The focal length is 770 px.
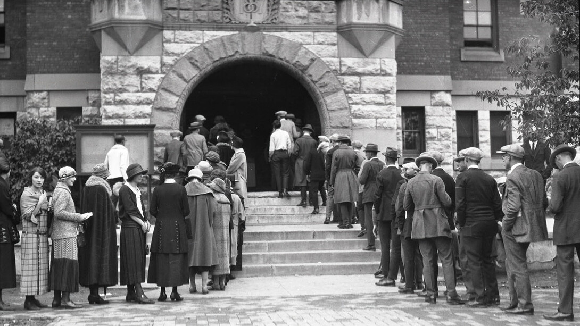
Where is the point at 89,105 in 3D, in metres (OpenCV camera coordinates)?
(-4.78, -1.37, 18.30)

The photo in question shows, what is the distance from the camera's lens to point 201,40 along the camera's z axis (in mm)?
16922

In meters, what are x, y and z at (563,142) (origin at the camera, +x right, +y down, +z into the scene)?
(3.68, -0.28, 10.34)

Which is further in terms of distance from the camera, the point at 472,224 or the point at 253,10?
the point at 253,10

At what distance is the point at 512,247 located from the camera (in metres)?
9.23

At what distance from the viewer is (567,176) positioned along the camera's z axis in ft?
28.3

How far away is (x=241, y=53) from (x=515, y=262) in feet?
30.9

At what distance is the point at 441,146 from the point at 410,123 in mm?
1009

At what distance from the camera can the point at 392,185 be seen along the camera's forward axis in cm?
1176

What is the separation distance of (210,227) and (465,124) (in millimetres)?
10749

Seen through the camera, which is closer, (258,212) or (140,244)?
(140,244)

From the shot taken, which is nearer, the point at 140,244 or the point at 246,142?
the point at 140,244

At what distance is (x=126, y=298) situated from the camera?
10.3 m

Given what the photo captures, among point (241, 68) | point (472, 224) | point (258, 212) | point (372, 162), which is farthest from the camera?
point (241, 68)

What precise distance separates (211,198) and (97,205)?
6.09ft

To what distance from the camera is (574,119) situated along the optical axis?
403 inches

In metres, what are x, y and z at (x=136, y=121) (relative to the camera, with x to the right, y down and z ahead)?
(-3.32, -0.90, 16.62)

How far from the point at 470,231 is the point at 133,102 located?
9256 mm

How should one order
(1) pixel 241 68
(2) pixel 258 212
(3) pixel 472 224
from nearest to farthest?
(3) pixel 472 224 < (2) pixel 258 212 < (1) pixel 241 68

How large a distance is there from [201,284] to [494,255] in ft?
15.4

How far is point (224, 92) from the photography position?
22.2 m

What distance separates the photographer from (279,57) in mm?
17203

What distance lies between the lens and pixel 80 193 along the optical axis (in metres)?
16.8
